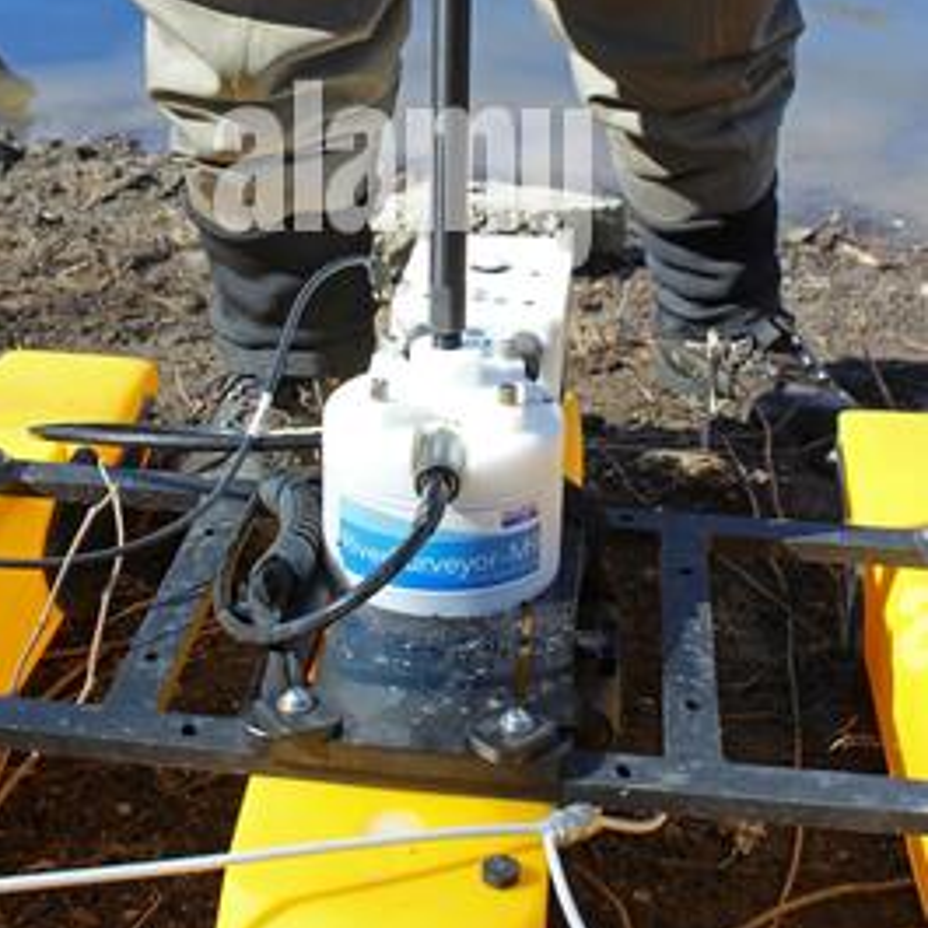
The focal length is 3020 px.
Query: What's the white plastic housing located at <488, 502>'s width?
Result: The white plastic housing located at <488, 502>: about 0.13 m.
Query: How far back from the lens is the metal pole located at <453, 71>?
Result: Roughly 1.63 m from the viewpoint.
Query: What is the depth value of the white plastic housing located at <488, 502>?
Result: About 1.59 m.
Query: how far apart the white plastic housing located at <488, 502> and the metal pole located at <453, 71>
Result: 0.23 m or so.
